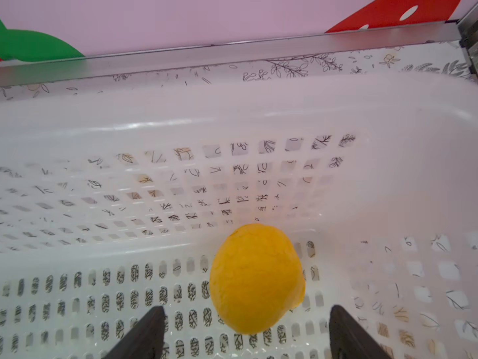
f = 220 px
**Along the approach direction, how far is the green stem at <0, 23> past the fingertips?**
~16.3 centimeters

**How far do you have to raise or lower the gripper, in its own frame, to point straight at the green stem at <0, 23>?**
12.2 centimeters up

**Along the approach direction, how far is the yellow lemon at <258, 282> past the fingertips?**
~1.5 centimeters

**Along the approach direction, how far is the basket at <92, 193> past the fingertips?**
~2.6 centimeters

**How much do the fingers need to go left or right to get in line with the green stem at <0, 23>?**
20.1 centimeters left

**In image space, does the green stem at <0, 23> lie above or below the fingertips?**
Above

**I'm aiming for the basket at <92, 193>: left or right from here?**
Left

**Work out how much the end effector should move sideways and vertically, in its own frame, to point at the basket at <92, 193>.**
6.6 centimeters left, 4.3 centimeters up

